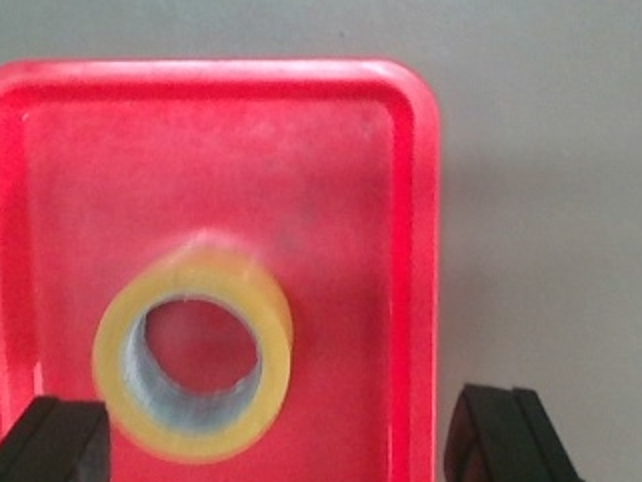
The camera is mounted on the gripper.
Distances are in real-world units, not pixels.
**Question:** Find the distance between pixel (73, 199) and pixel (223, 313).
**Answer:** 11.3 cm.

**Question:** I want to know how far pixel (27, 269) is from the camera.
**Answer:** 47.1 cm.

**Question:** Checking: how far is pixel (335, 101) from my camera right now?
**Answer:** 44.9 cm.

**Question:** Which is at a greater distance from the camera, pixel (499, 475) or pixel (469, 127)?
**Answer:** Pixel (469, 127).

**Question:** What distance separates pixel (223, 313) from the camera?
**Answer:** 48.1 cm.

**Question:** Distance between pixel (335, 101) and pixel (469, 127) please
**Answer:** 8.1 cm.

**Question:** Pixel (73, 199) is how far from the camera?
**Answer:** 46.5 cm.

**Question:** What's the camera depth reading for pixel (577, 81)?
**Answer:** 44.6 cm.

